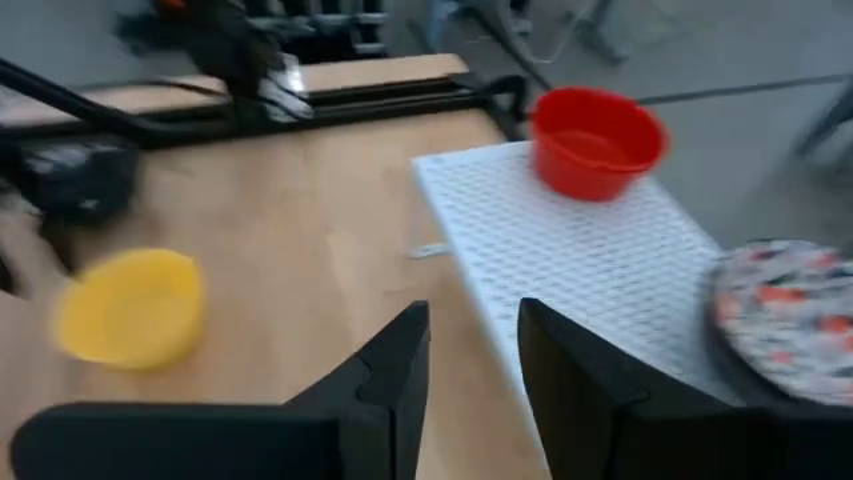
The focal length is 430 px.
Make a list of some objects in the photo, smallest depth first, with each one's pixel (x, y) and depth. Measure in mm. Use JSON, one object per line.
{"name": "round patterned cushion", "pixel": [784, 308], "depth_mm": 266}
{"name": "white perforated board", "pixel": [631, 268], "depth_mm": 345}
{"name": "yellow bowl", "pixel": [137, 308], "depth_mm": 425}
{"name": "red plastic bowl", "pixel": [589, 144], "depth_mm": 433}

